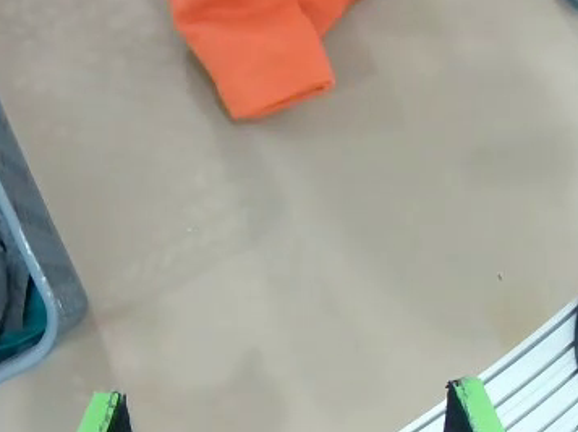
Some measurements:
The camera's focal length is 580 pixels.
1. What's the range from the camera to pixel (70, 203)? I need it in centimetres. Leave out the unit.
36.6
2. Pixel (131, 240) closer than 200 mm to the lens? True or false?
false
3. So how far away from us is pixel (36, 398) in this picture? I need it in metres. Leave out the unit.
0.349
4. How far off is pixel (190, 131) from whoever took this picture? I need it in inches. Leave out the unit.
15.1
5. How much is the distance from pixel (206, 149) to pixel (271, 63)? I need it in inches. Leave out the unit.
2.9
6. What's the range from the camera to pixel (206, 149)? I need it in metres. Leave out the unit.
0.383
